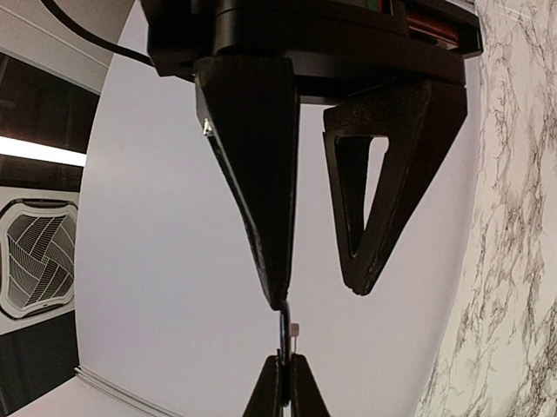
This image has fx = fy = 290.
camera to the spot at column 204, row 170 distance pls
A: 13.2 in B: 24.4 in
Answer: B: 24.4 in
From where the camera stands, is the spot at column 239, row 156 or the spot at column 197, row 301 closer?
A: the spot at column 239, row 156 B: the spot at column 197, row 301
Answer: A: the spot at column 239, row 156
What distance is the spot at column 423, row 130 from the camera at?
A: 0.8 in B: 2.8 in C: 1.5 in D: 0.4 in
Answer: B: 2.8 in
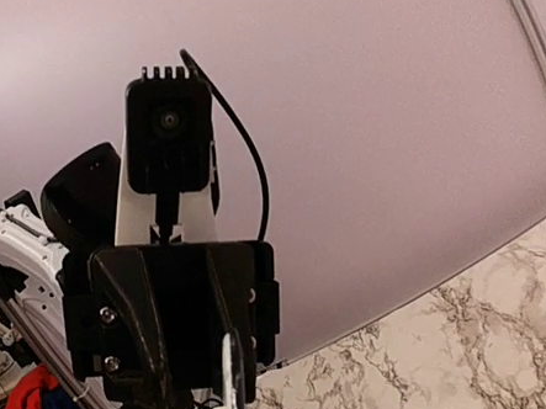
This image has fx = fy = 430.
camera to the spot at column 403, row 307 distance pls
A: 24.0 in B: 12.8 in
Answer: A: 24.0 in
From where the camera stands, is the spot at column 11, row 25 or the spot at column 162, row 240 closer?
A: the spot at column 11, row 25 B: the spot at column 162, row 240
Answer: B: the spot at column 162, row 240
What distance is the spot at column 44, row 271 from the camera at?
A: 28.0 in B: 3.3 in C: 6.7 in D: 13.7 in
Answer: D: 13.7 in
